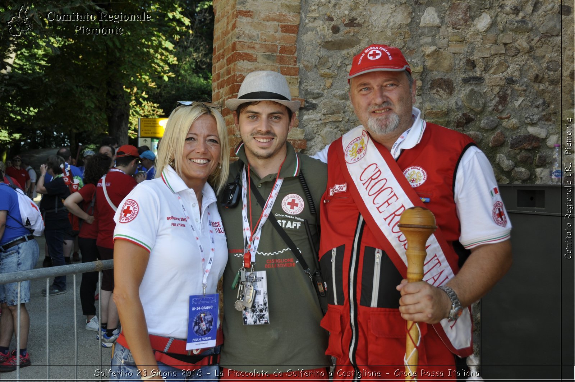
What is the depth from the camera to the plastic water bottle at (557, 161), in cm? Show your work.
Edges: (556, 143), (556, 183)
Real size across the view: about 32.3 cm
Apparent size = 183 - 143 = 40 px
Focal length: about 480 px
Depth = focal length * real size / apparent size = 480 * 32.3 / 40 = 387.6 cm
